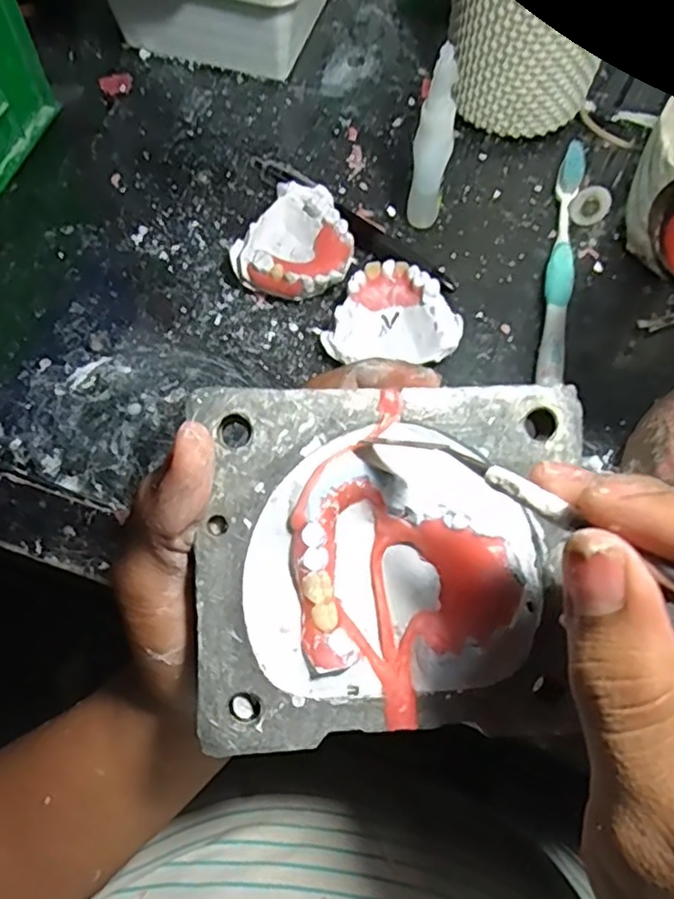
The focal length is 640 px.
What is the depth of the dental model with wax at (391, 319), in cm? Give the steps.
Endpoints: (318, 334), (462, 333)
Real size: about 7.4 cm
Size in the image = sqrt((462 - 318)^2 + (334 - 333)^2) = 144 px
Depth = focal length * real size / size in the image = 640 * 7.4 / 144 = 32.9 cm
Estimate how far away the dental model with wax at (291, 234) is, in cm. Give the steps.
Endpoints: (228, 250), (354, 250)
Real size: about 6.7 cm
Size in the image = 354 - 228 = 126 px
Depth = focal length * real size / size in the image = 640 * 6.7 / 126 = 34.0 cm
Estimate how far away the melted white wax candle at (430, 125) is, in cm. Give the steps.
Endpoints: (453, 48), (413, 228)
Real size: about 9.5 cm
Size in the image = sqrt((453 - 413)^2 + (228 - 48)^2) = 184 px
Depth = focal length * real size / size in the image = 640 * 9.5 / 184 = 33.0 cm
